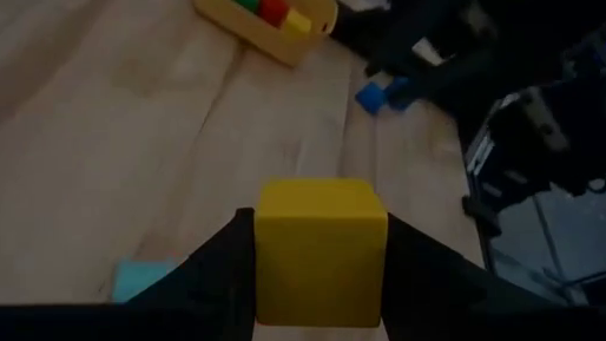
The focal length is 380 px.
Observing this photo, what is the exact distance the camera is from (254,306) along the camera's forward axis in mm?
91

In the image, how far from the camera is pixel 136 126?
0.281m

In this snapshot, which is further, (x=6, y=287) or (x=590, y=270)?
(x=590, y=270)

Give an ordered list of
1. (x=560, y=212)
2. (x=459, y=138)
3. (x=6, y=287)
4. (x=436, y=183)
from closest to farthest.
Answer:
(x=6, y=287) → (x=436, y=183) → (x=459, y=138) → (x=560, y=212)

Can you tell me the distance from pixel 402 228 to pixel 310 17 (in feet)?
1.299

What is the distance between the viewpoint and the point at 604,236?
272.8 cm

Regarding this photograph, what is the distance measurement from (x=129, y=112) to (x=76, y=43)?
7.5 centimetres

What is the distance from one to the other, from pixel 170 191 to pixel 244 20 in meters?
0.207

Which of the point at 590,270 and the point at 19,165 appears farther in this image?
the point at 590,270

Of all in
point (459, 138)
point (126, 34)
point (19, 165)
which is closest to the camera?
point (19, 165)

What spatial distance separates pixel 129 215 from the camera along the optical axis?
0.243 meters

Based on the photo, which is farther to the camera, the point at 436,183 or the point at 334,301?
the point at 436,183

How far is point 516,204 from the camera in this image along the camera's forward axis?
2.269 ft

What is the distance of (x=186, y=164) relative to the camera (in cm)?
28.8

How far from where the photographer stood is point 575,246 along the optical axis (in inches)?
98.44

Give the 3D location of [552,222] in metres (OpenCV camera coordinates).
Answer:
(1.585, 0.330, 2.508)

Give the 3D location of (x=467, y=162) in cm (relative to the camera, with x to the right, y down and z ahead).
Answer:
(22.2, -1.1, 52.9)

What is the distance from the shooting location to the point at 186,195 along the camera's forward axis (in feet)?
0.897

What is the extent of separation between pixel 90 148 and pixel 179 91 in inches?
3.79

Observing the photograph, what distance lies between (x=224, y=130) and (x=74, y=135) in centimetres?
11.6

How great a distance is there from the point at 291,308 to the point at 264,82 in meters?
0.330

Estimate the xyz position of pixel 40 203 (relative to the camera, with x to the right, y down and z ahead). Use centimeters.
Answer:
(-15.6, 2.0, 21.7)

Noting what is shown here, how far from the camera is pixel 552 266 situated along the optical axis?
225.4 centimetres
